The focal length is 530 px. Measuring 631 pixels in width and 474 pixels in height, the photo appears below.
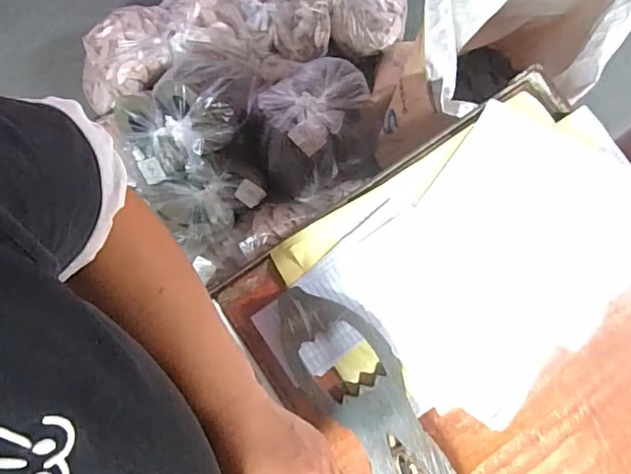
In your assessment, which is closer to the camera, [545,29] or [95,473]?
[95,473]

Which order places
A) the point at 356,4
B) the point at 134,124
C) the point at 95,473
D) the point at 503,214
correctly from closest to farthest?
the point at 95,473
the point at 503,214
the point at 134,124
the point at 356,4

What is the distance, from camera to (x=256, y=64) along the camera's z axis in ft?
4.26

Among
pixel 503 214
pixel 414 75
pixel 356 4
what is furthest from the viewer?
pixel 356 4

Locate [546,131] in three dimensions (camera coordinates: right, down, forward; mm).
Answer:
(263, -122, 620)

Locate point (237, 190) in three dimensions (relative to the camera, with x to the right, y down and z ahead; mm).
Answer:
(-172, -104, 1153)

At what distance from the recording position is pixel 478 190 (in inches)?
24.23

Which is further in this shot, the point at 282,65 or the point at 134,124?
the point at 282,65

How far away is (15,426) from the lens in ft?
0.56

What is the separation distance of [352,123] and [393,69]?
22.9cm

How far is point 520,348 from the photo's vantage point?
606mm

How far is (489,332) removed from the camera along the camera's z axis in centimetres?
60.9

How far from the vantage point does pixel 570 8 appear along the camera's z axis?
3.536 ft

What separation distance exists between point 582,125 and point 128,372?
1.982ft

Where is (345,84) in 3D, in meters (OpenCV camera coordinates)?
(0.061, -0.322, 1.113)

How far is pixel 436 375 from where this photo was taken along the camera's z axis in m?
0.59

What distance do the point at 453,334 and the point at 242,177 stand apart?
69.0 cm

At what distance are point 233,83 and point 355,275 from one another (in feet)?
2.23

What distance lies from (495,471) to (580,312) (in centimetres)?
19.9

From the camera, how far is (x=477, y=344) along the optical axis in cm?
60.6

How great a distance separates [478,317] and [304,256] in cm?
20.9

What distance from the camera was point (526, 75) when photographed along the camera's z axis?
66.4 centimetres

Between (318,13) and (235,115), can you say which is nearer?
(235,115)
